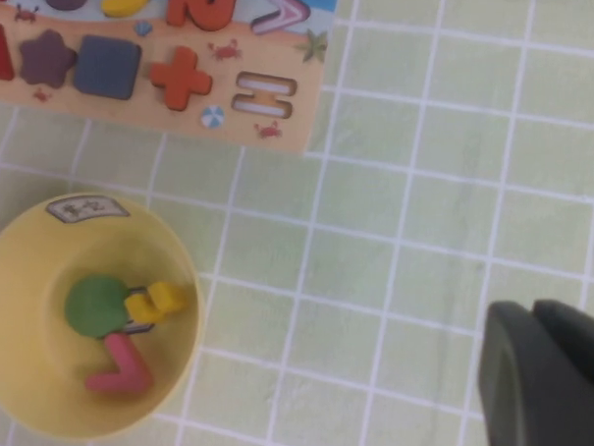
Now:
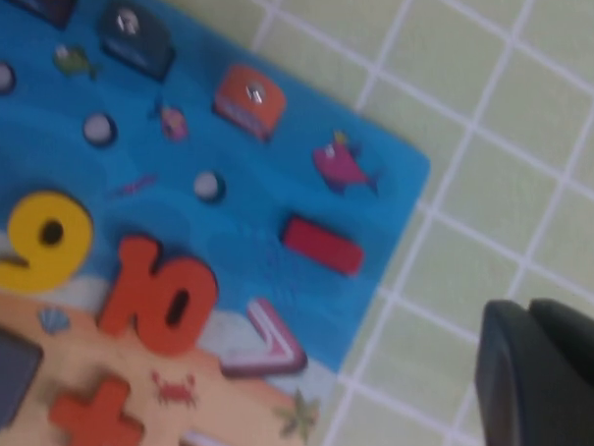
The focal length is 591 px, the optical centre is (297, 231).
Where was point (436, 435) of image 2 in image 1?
[424, 37]
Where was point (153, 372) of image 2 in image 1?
[209, 43]
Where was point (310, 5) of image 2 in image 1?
out of view
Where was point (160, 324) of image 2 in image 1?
[203, 6]
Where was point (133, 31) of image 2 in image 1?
out of view
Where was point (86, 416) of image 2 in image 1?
[172, 72]
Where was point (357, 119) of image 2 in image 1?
out of view
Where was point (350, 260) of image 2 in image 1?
out of view
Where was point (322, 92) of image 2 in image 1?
out of view
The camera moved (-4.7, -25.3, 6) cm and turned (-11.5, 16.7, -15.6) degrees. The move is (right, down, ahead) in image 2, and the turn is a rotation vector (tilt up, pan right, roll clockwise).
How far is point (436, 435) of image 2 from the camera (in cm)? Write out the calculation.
Same point in image 1: (424, 37)
Lens distortion: small
Corrected for the turn = (424, 37) rotated by (11.5, -16.7, 15.6) degrees = (321, -74)
Shift in y = -74 − 435 = -509 px
Pixels from centre = -74 − 231 = -305 px
Depth = (focal length × move down − pixels from centre × move ahead) ÷ shift = (591 × (-25.3) − (-305) × 6) ÷ (-509) = (-14952.3 − (-1830)) ÷ (-509) = -13122.3 ÷ (-509) = 25.8 cm
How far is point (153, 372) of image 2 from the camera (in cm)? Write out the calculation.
Same point in image 1: (209, 43)
Lens distortion: small
Corrected for the turn = (209, 43) rotated by (11.5, -16.7, 15.6) degrees = (87, -167)
Shift in y = -167 − 372 = -539 px
Pixels from centre = -167 − 231 = -398 px
Depth = (focal length × move down − pixels from centre × move ahead) ÷ shift = (591 × (-25.3) − (-398) × 6) ÷ (-539) = (-14952.3 − (-2388)) ÷ (-539) = -12564.3 ÷ (-539) = 23.3 cm
